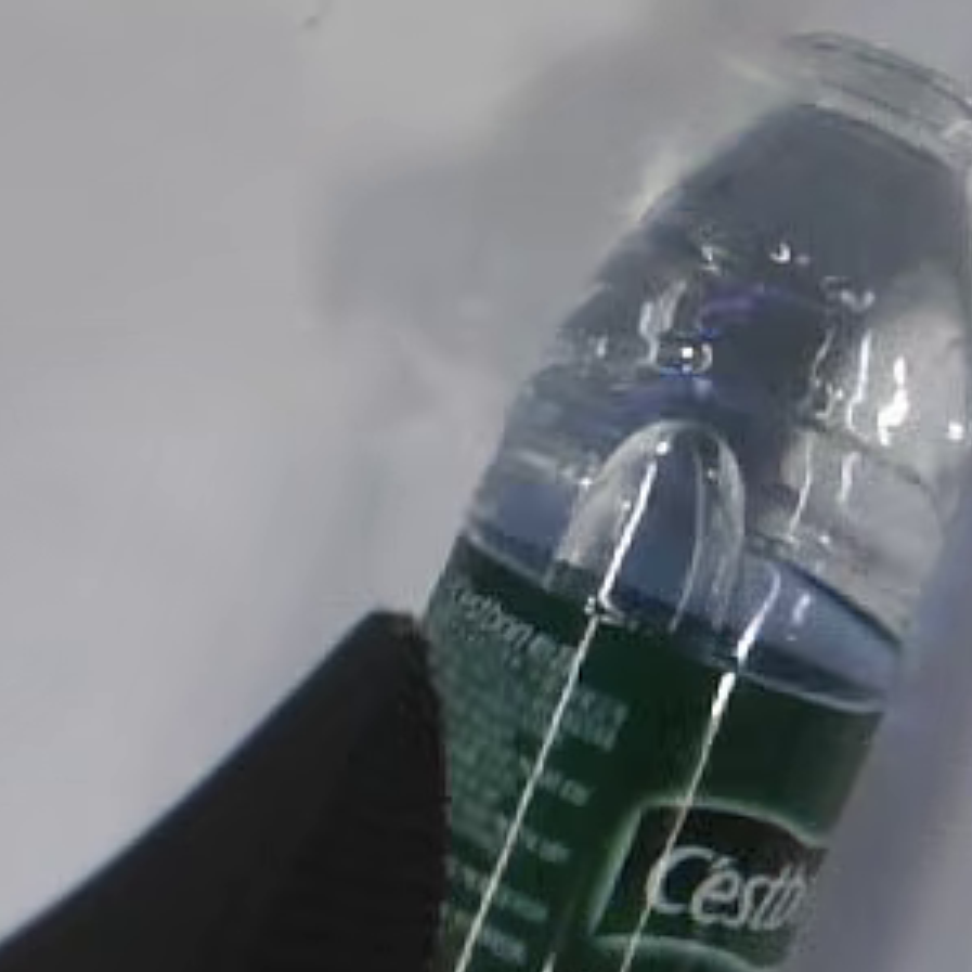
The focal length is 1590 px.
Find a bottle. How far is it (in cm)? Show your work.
Pixel: (664, 622)
Edges: (487, 471), (906, 632)
Apparent size = sqrt((906 - 487)^2 + (632 - 471)^2) = 449 px
Physical size: about 5.7 cm
Distance = focal length * physical size / apparent size = 1590 * 5.7 / 449 = 20.2 cm
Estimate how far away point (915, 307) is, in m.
0.200
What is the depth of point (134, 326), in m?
0.265
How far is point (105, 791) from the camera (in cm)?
25.5
